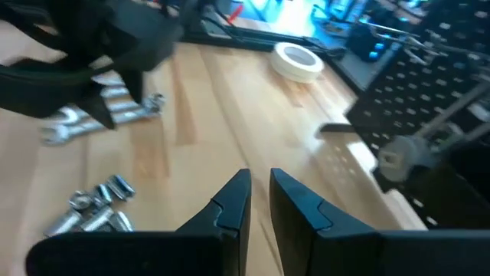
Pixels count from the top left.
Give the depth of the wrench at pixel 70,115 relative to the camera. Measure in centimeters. 30.6 centimeters
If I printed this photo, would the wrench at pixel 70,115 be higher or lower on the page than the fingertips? higher
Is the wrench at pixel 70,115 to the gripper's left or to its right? left
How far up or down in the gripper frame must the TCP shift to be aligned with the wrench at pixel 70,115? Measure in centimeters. 2.8 centimeters down
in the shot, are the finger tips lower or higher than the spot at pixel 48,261 higher
